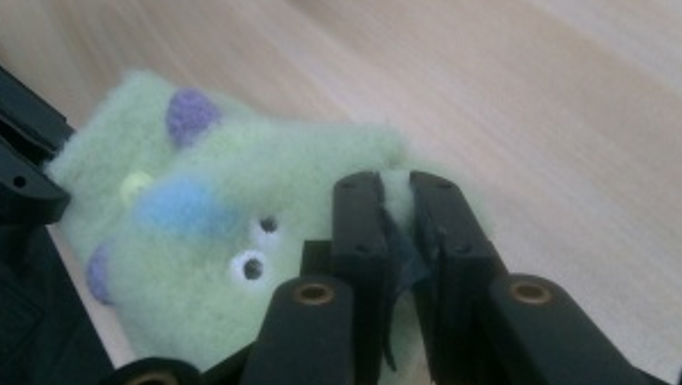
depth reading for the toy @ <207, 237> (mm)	96
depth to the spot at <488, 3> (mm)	187
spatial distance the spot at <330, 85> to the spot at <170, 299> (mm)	111
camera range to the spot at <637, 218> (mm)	142
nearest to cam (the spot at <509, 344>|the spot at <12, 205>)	spot at <509, 344>
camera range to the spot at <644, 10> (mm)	171
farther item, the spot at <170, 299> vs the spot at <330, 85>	spot at <330, 85>
